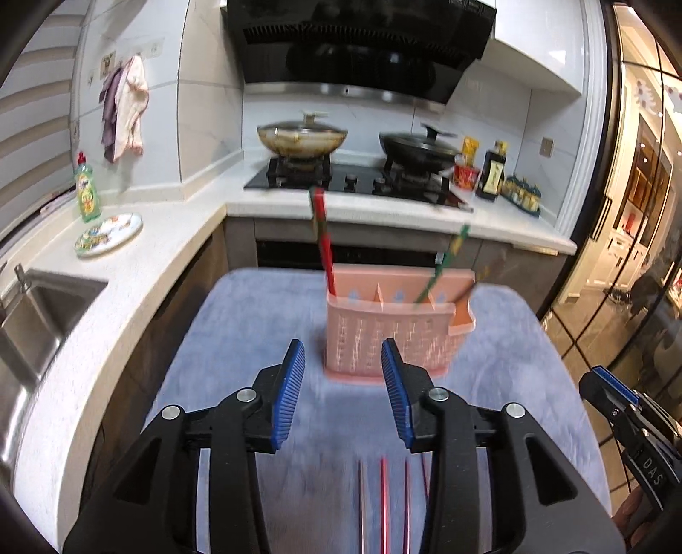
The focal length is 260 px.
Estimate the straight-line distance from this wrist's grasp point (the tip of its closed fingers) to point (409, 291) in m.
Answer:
0.211

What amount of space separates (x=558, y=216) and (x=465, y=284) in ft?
3.320

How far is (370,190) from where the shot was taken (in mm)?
818

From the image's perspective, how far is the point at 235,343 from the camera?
0.372 meters

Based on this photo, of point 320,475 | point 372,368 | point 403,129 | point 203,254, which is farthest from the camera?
point 403,129

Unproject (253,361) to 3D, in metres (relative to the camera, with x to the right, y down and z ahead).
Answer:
(-0.127, 0.122, 0.350)

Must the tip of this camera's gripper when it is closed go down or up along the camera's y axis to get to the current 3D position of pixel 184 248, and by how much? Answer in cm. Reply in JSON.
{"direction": "up", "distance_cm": 9.0}

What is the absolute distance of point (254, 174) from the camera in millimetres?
889

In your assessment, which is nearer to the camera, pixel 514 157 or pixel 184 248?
pixel 184 248

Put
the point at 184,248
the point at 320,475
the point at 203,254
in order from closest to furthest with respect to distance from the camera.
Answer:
1. the point at 320,475
2. the point at 184,248
3. the point at 203,254

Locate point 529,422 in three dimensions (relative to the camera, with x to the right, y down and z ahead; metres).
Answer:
(0.058, 0.045, 0.056)

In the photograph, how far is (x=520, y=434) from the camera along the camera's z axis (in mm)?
53

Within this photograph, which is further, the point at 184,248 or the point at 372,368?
the point at 184,248

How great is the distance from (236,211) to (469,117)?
1153mm

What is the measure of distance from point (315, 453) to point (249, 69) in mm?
1228

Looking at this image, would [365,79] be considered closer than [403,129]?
Yes

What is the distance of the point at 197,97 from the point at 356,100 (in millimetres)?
695

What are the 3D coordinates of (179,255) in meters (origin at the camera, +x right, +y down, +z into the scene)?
(-0.311, -0.040, 0.432)

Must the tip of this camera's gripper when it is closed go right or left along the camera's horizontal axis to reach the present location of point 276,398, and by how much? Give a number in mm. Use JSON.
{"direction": "left", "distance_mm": 21}

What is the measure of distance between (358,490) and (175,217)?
2.207 ft

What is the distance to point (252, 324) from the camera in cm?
40.8

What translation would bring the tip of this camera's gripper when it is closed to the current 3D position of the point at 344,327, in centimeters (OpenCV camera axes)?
(0.3, 2.0, 14.7)

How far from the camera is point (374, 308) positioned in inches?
10.02

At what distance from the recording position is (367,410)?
0.304m

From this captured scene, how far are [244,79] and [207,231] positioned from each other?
85.1 centimetres

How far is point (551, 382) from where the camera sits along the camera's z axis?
32.6 cm

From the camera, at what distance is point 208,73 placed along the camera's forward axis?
57.2 centimetres
